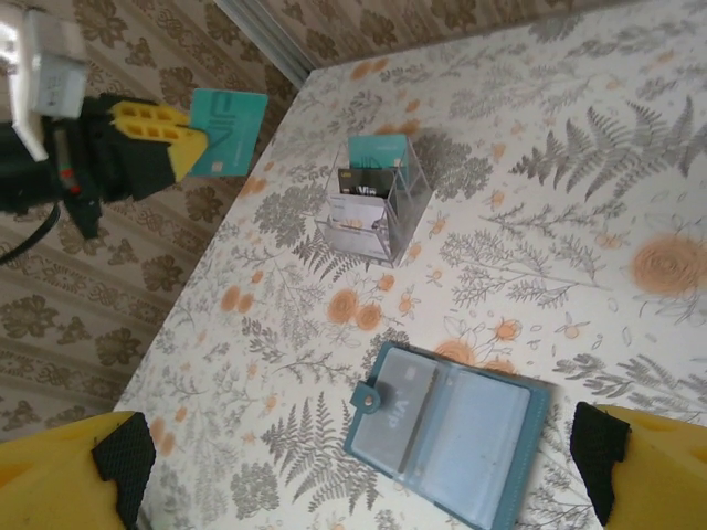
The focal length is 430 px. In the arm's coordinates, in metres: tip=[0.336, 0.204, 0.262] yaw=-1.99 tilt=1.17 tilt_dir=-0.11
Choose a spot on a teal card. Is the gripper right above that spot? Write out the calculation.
Teal card: at (227, 133)
Where the gripper would land: (604, 517)
Error right in the image: about -0.145 m
Error up in the image: about 0.255 m
Image right, in the arm's axes = (cos(yaw), sin(yaw)) = (cos(-1.99), sin(-1.99)) = (-0.407, -0.913)
Image up, in the arm's axes = (-sin(yaw), cos(yaw)) = (0.913, -0.407)
Move = error right * image right + error up * image up = -0.145 * (-0.407, -0.913) + 0.255 * (0.913, -0.407) = (0.292, 0.029) m
New position = tip + move = (0.336, 0.204) + (0.292, 0.029) = (0.628, 0.233) m
Distance to move = sqrt(0.292^2 + 0.029^2) = 0.293 m
Lined up (within 0.02 m)? 0.293 >= 0.02, so no
